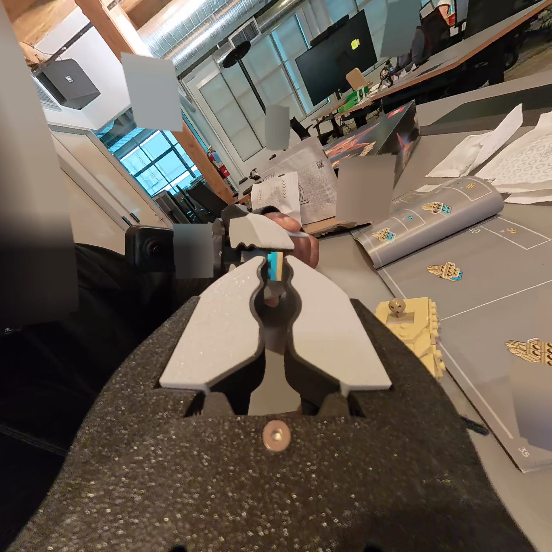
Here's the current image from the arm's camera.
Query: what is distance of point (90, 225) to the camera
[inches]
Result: 99.9 in
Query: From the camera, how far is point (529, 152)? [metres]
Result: 0.251 m
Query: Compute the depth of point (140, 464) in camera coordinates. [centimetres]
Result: 4.5 cm
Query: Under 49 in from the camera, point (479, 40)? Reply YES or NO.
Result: NO
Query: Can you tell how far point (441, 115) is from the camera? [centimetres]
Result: 55.6 cm
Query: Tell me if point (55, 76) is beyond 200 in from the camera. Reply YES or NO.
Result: NO
